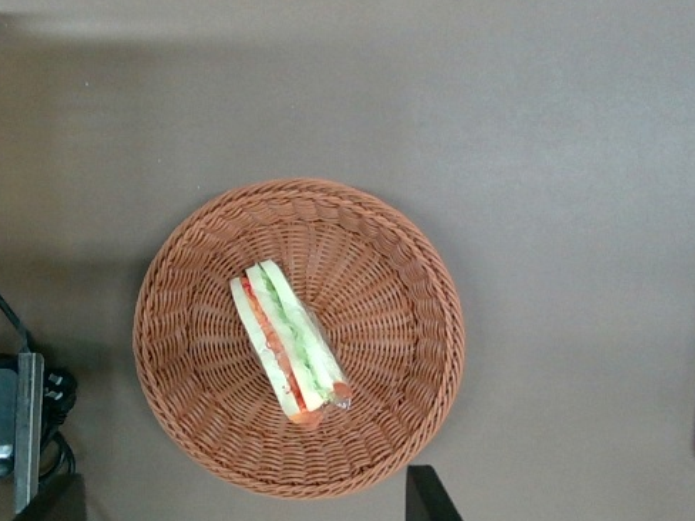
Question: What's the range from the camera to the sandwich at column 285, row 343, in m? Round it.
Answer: 0.44 m.

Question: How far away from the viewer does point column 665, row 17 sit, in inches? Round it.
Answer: 20 in.

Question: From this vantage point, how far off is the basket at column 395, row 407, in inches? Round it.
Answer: 21 in.

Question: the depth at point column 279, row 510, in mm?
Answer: 564 mm.

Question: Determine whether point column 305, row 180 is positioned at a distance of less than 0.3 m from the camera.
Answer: No.

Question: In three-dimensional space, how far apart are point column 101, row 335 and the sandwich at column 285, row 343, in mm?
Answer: 217 mm.

